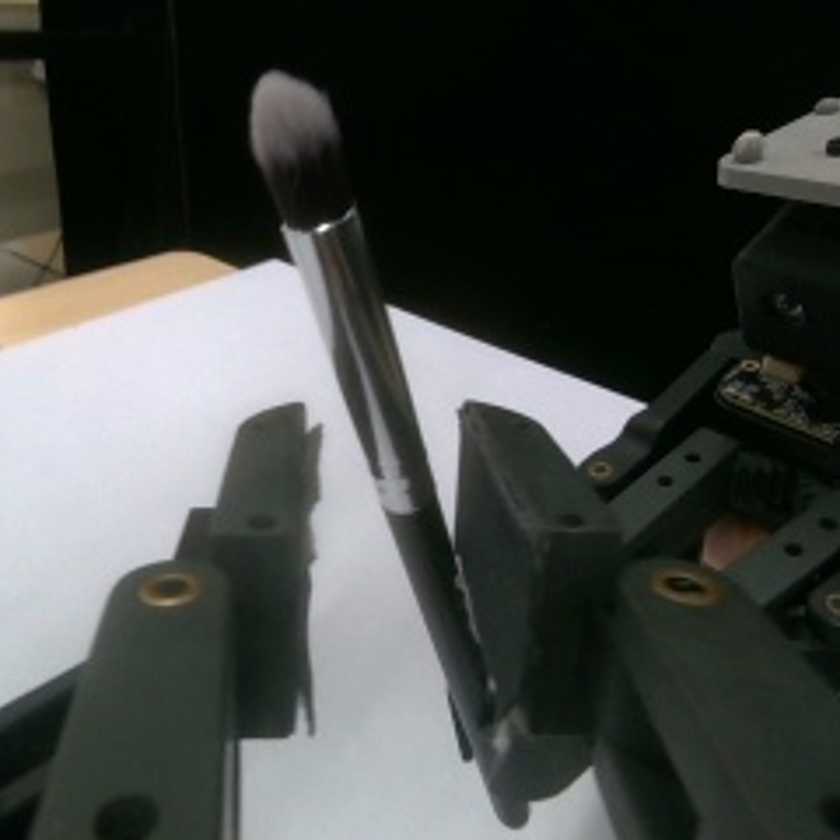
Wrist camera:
| the thin dark brush longest visible dimension | 14 millimetres. |
